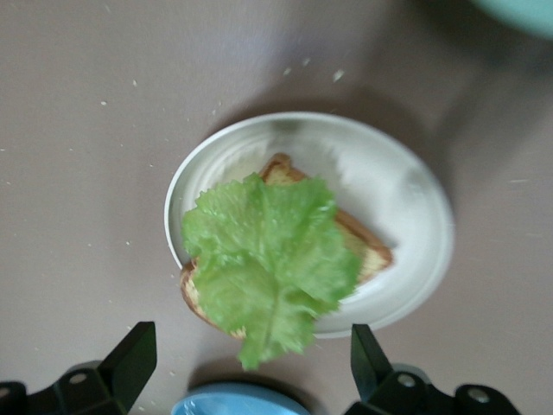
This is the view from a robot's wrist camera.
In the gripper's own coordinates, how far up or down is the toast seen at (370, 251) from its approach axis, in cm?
up by 2.1
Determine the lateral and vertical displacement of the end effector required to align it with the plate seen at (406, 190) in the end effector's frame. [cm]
right by 9.6 / up by 6.5
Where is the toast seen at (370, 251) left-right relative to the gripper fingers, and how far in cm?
right by 7.7
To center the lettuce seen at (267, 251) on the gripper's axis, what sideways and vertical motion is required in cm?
right by 0.4 / up by 3.0
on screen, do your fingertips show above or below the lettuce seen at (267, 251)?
below
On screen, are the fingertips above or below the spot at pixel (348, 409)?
above
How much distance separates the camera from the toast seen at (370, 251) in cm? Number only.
23.8
